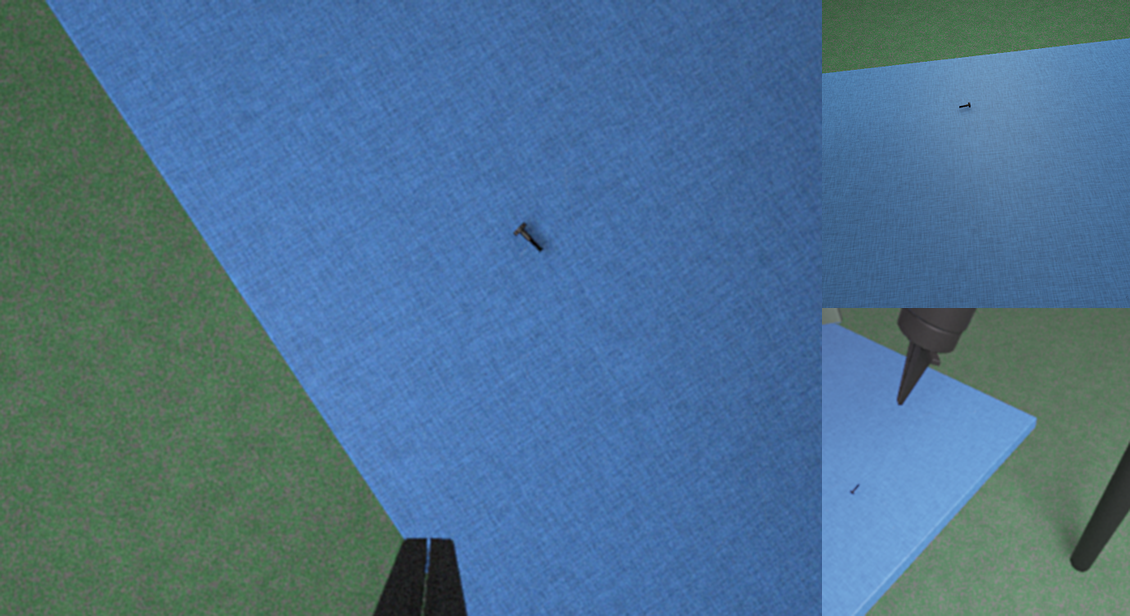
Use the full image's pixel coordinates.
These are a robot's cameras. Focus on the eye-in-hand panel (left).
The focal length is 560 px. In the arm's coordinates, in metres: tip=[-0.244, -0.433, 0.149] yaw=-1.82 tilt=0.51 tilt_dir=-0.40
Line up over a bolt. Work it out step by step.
Bolt: pixel (526, 236)
Where the gripper would land: (426, 429)
Gap right in the image ~ 0.060 m
Gap up in the image ~ 0.121 m
Image right, in the arm's axes = (cos(yaw), sin(yaw)) = (cos(-1.82), sin(-1.82)) = (-0.247, -0.969)
Image up, in the arm's axes = (-sin(yaw), cos(yaw)) = (0.969, -0.247)
Move = gap right * image right + gap up * image up = 0.060 * (-0.247, -0.969) + 0.121 * (0.969, -0.247) = (0.102, -0.088) m
Target = tip + move = (-0.244, -0.433) + (0.102, -0.088) = (-0.142, -0.521) m
Length of the move = sqrt(0.102**2 + (-0.088)**2) = 0.135 m
Lined up before moving (within 0.02 m)? 0.135 >= 0.02, so no
